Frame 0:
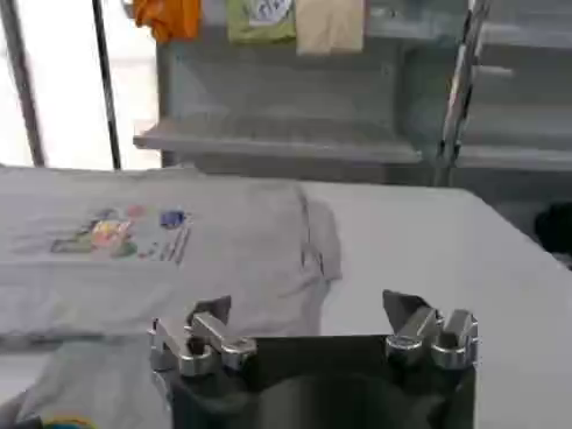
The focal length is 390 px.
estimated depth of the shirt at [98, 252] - 44 centimeters.
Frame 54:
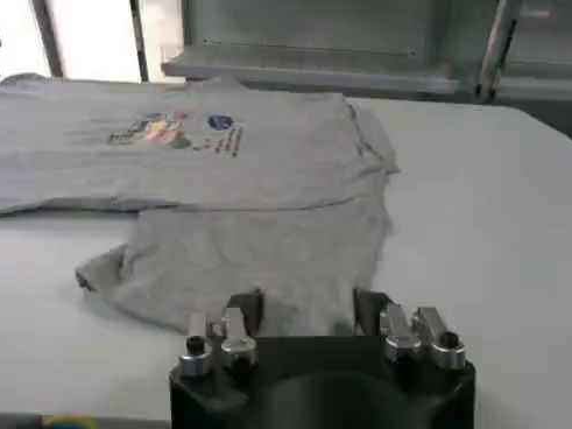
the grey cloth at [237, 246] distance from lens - 27 centimeters.
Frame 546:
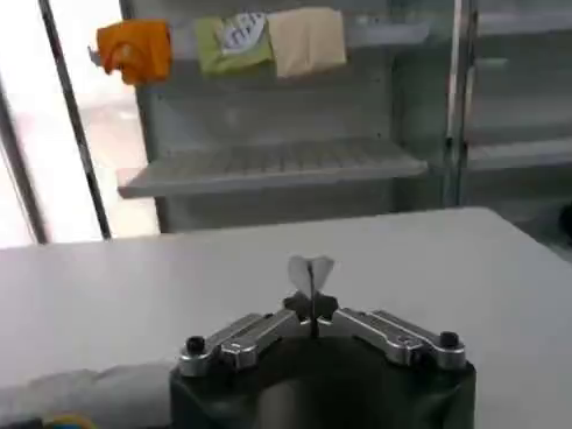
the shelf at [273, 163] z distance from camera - 122 centimeters.
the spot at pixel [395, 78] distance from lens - 134 centimeters.
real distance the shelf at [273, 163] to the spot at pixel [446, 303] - 90 centimeters.
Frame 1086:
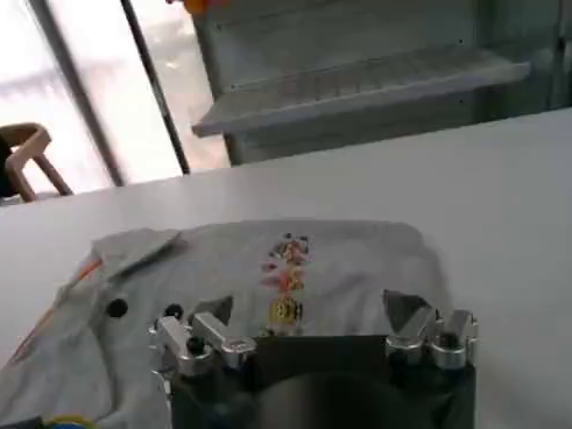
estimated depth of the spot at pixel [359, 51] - 132 centimeters.
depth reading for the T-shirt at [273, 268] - 31 centimeters.
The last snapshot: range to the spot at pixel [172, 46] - 159 centimeters.
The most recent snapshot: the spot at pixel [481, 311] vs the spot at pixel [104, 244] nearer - The spot at pixel [481, 311].
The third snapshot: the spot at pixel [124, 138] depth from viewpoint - 168 centimeters.
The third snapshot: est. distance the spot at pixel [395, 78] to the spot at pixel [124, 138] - 114 centimeters.
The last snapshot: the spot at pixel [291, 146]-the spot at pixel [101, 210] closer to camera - The spot at pixel [101, 210].
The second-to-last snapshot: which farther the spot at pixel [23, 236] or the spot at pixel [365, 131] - The spot at pixel [23, 236].
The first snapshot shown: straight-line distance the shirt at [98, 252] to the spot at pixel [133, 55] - 149 centimeters.
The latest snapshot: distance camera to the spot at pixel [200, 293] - 29 centimeters.
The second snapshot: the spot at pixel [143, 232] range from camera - 28 centimeters.
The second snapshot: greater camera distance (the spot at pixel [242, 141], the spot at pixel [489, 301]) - The spot at pixel [242, 141].
